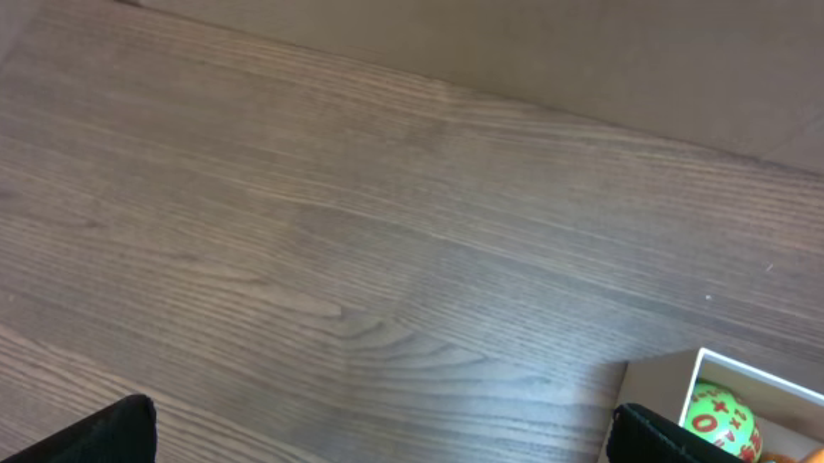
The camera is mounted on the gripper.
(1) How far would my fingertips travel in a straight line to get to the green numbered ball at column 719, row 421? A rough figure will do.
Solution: 32 centimetres
